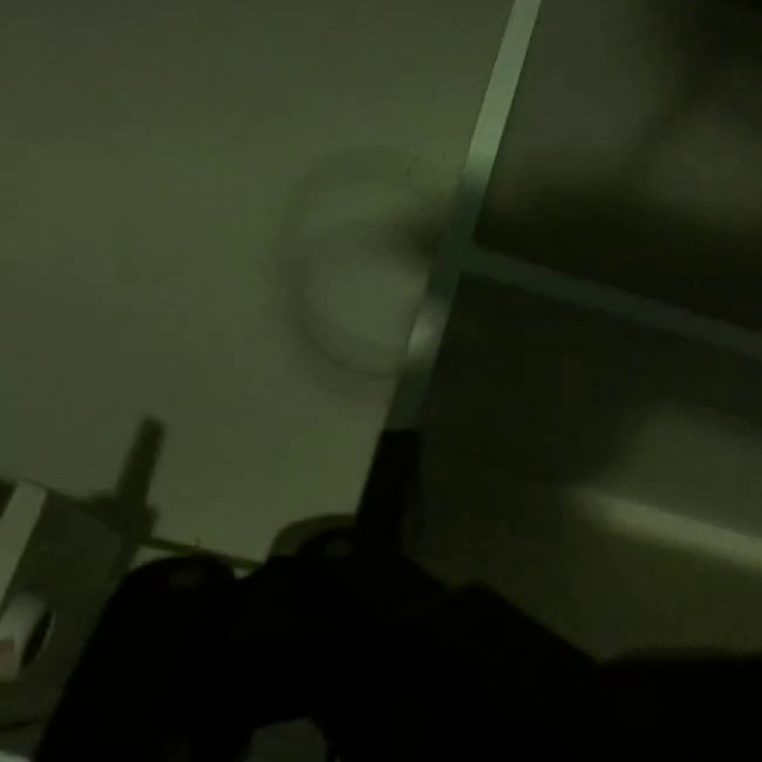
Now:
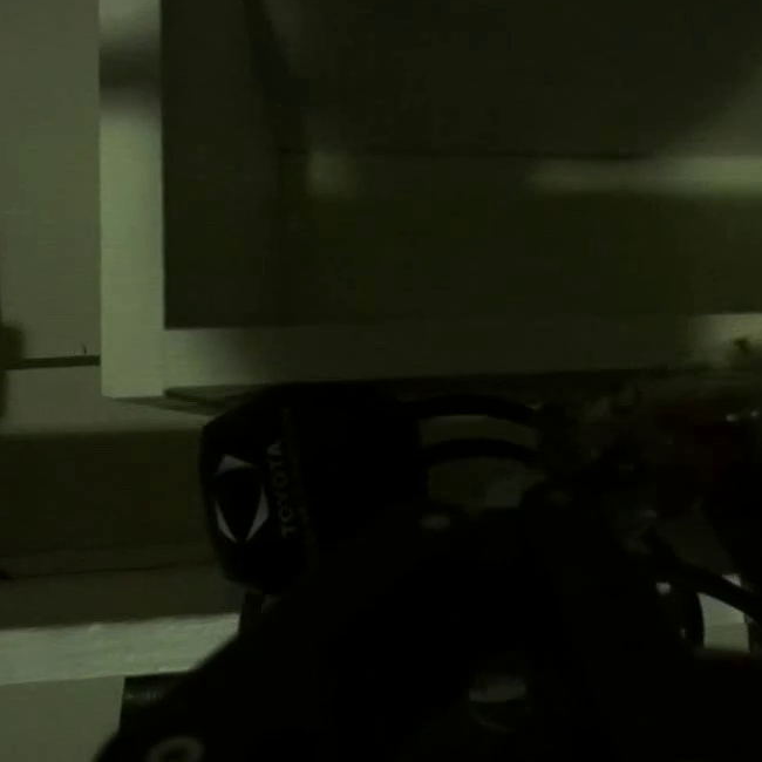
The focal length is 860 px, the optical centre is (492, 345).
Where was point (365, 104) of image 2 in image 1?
[469, 430]
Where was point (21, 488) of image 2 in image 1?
hidden
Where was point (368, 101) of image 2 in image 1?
[473, 429]
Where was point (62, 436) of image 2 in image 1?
hidden
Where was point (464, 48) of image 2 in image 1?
[554, 428]
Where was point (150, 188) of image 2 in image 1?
hidden
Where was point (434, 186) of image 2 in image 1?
[500, 492]
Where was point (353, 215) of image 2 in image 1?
[432, 497]
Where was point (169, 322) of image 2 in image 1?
hidden
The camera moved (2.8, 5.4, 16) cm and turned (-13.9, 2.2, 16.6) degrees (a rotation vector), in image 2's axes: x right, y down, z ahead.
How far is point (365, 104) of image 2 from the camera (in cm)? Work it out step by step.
Match in image 1: (469, 430)
Lens distortion: small
Corrected for the turn = (469, 430) rotated by (13.9, -2.2, -16.6) degrees = (431, 231)
Disparity in y = 231 - 104 = 127 px
Pixels from centre = 231 - 345 = -114 px
Depth = (focal length · move down - pixels from centre · move ahead) / disparity = (860 · 5.4 - (-114) · 16) / 127 = (4644 - (-1824)) / 127 = 6468 / 127 = 50.9 cm
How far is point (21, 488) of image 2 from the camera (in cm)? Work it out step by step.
Match in image 1: hidden, so can't triangulate
Depth ≈ 51.4 cm
